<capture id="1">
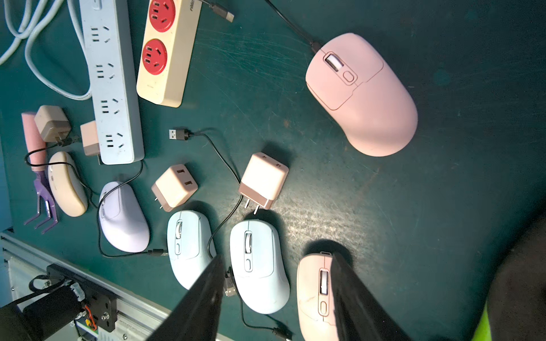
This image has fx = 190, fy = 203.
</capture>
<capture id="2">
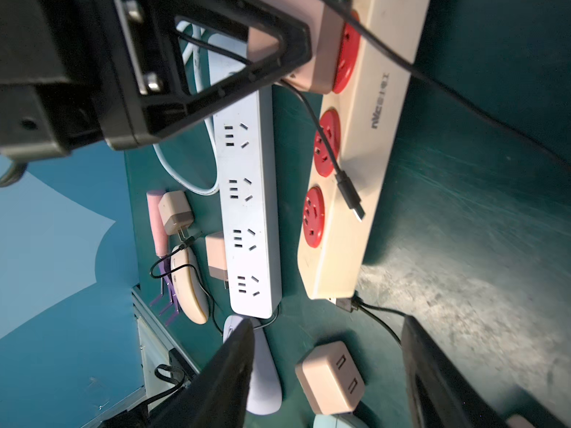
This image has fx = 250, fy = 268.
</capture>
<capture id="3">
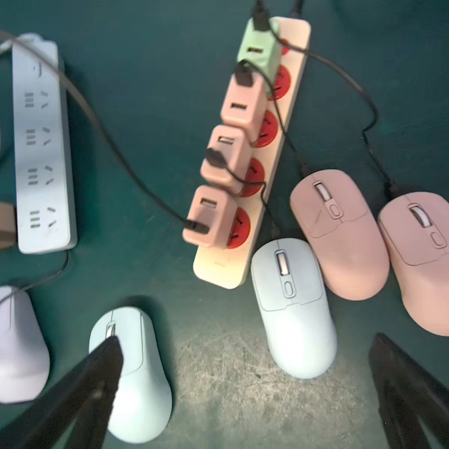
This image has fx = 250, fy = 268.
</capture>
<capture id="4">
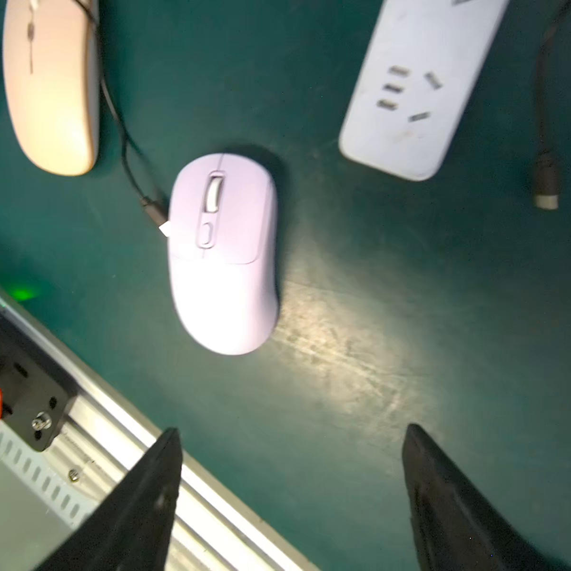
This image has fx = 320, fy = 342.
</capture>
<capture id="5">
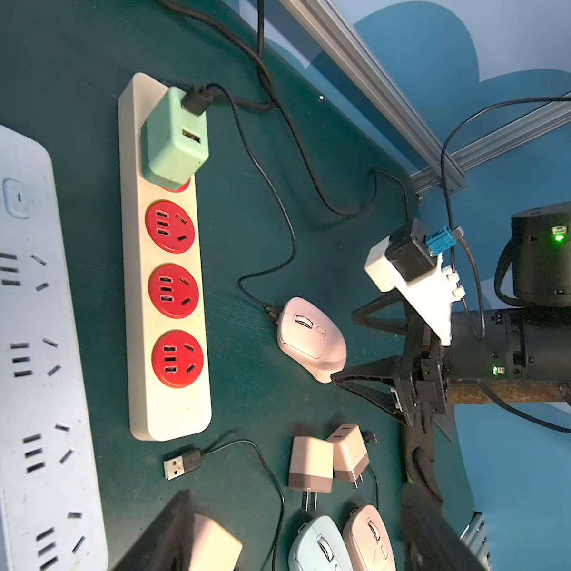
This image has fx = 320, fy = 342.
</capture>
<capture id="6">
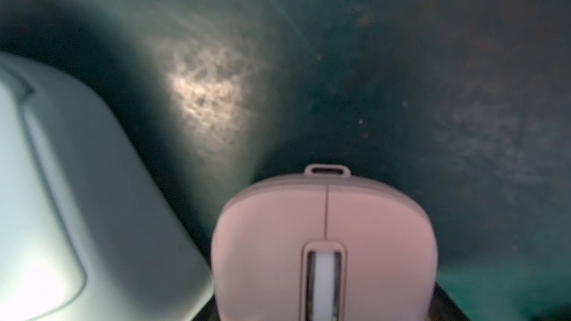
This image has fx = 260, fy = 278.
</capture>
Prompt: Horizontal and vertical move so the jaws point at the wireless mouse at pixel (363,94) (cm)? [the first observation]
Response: right: 6.8 / up: 6.3

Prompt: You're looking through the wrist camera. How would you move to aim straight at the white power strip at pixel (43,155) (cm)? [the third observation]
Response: left: 21.7 / up: 1.8

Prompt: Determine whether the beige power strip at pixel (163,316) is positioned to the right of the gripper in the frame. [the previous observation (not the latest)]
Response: No.

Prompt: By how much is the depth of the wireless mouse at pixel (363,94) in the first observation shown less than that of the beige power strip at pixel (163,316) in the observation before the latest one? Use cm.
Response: 5.2

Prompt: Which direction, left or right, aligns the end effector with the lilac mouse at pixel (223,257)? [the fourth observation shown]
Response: left

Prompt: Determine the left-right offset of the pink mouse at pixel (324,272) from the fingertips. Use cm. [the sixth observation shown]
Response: left: 0.4

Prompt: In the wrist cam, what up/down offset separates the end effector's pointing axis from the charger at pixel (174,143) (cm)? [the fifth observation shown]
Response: up: 8.6

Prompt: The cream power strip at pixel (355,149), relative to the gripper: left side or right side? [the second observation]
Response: right

